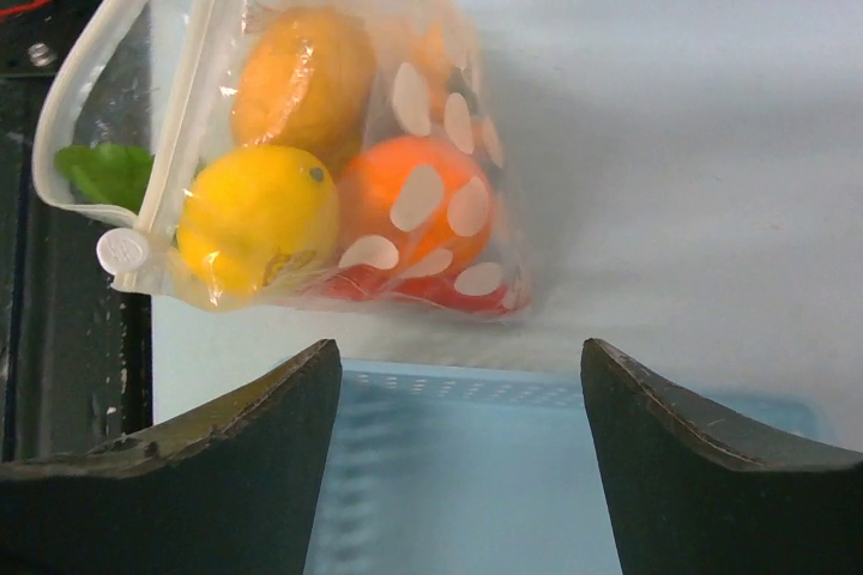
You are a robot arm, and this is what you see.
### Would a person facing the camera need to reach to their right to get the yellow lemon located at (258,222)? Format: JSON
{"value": "yes"}

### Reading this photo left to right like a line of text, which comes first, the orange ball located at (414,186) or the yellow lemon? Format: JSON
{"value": "the yellow lemon"}

